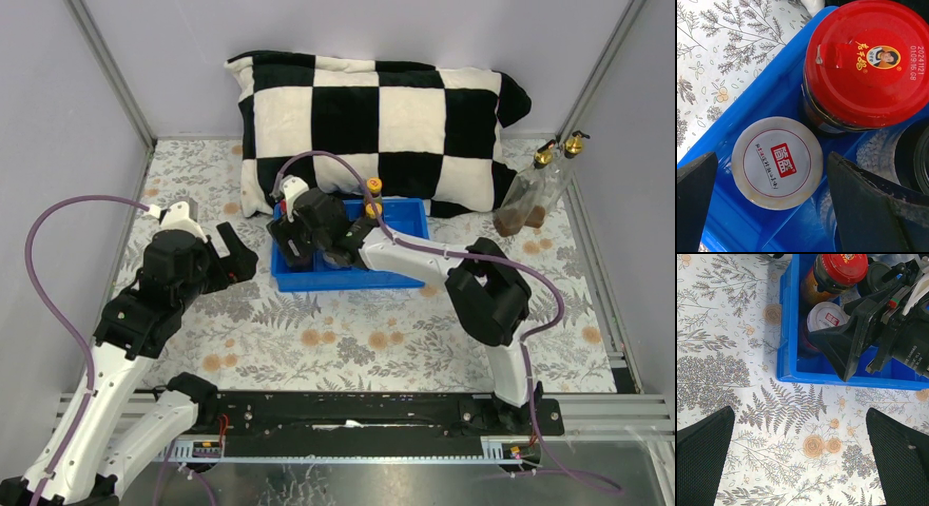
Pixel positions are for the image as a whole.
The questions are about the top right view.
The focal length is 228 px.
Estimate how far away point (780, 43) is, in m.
0.260
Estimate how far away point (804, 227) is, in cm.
23.7
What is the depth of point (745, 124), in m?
0.190
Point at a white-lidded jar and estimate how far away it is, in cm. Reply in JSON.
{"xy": [778, 162], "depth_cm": 14.8}
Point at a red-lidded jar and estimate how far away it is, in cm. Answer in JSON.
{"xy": [872, 63], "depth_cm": 10.8}
